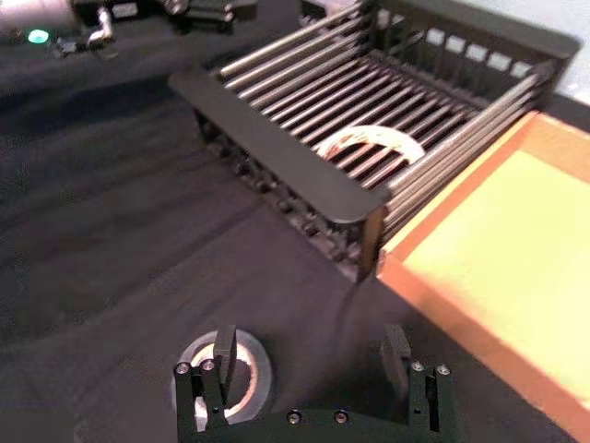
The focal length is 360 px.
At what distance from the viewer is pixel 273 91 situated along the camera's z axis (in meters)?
0.374

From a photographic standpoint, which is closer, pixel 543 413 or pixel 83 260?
pixel 543 413

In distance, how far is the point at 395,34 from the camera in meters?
0.406

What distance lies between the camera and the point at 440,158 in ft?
0.789

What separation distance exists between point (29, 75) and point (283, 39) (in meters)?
0.398

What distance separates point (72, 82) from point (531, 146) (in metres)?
0.548

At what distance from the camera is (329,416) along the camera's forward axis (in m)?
0.117

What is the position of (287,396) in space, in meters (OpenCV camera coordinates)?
(-0.006, 0.105, 0.224)

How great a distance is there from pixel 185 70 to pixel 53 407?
266mm

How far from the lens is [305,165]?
0.222m

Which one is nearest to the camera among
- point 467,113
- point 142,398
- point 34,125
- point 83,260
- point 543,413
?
point 543,413

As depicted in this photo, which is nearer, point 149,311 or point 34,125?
point 149,311

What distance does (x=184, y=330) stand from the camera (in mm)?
256

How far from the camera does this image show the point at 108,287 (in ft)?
0.930

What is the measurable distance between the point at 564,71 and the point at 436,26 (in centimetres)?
11.8

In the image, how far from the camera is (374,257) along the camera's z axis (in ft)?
0.825

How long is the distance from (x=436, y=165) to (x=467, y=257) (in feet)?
0.251

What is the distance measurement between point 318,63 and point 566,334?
0.335 metres

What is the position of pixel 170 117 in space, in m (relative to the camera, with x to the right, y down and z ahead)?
(-0.145, -0.125, 0.412)

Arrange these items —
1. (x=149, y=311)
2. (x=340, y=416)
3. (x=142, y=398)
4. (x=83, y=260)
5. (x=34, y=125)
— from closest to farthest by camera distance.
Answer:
(x=340, y=416), (x=142, y=398), (x=149, y=311), (x=83, y=260), (x=34, y=125)

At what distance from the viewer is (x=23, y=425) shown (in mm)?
228

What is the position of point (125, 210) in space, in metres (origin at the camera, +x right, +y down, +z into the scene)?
(-0.157, -0.015, 0.332)

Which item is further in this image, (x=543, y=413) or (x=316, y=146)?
(x=316, y=146)
